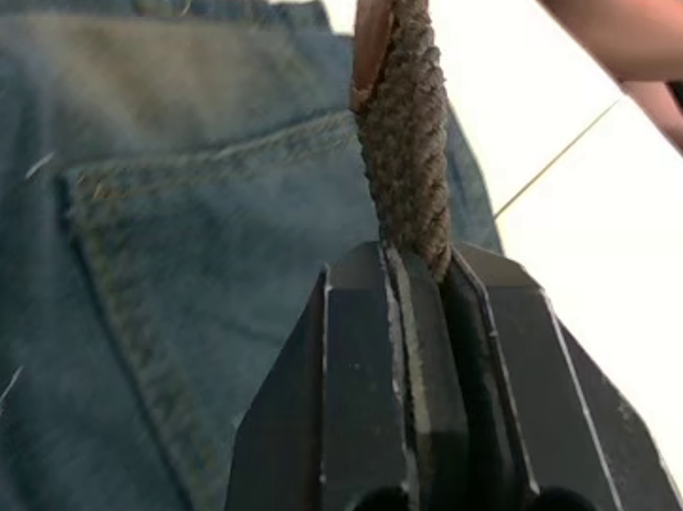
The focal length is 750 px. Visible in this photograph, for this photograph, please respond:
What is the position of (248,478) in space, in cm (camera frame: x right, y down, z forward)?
(-0.8, 1.8, 6.1)

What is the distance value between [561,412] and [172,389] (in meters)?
0.139

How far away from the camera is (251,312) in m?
0.214

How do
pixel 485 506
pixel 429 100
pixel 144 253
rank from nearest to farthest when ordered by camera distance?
1. pixel 485 506
2. pixel 429 100
3. pixel 144 253

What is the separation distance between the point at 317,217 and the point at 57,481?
0.390ft

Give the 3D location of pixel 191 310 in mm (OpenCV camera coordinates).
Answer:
(-40, 15, 201)

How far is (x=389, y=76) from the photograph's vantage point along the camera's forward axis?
0.093 metres

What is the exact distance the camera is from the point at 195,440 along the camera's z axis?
0.596 ft

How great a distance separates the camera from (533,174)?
1.331ft

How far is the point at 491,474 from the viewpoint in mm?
61

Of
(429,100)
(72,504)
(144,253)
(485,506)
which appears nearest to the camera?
(485,506)

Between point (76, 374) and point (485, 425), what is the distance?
12.7 cm

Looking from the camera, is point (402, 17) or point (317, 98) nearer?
point (402, 17)

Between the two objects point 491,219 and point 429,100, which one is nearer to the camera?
point 429,100

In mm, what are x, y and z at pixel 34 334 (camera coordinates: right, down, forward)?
(-66, 17, 163)

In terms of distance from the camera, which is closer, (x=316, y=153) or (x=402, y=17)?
(x=402, y=17)

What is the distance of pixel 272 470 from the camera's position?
6.1 cm

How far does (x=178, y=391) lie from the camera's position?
18.7 centimetres

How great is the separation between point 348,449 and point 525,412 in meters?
0.015

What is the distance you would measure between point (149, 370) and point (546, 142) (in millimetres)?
321

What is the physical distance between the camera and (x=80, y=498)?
15.1 centimetres

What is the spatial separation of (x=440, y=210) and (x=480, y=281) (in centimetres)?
1.2

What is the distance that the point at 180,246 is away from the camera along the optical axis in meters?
0.206
